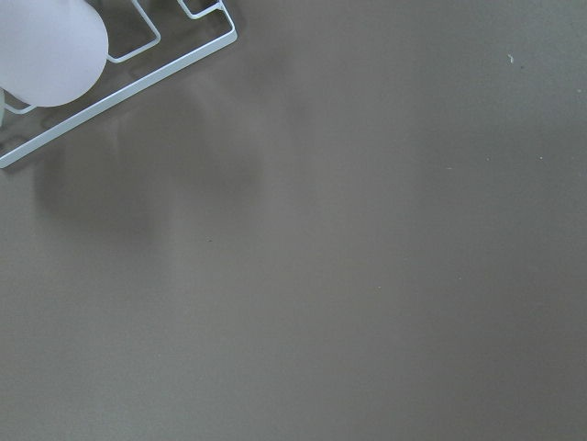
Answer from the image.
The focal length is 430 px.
What distance is pixel (373, 43) from the camera at? 353 mm
Pixel (237, 368) is how far from the camera? 338 mm
How far off is pixel (451, 204) from whoever took this picture? 342 mm
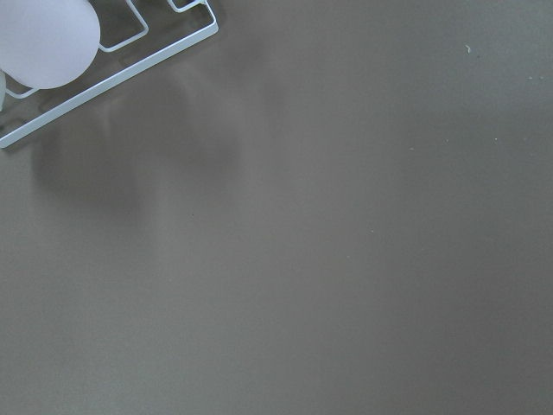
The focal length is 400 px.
What distance is pixel (277, 43) from the camera at? 364 mm
Pixel (475, 113) is how far from the camera? 355 mm
How far off is pixel (176, 303) from whoever took this picture? 349 mm
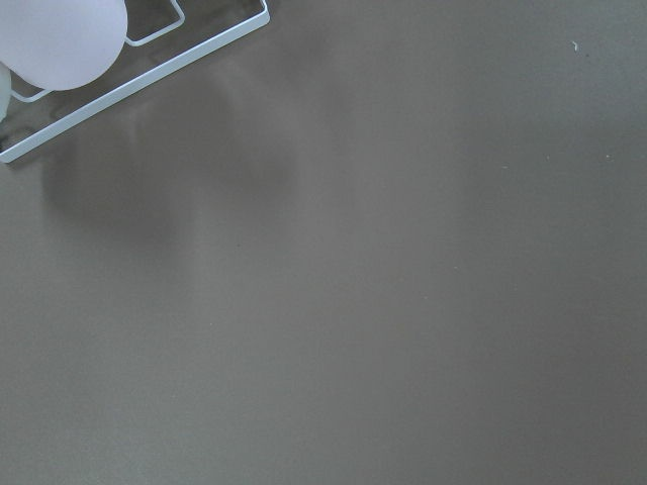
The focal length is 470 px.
What distance is pixel (283, 251) from the camera at? 341 mm
Pixel (84, 112) is how far from the camera? 343 mm
How far off is pixel (235, 188) from whoever took this picture? 345 mm
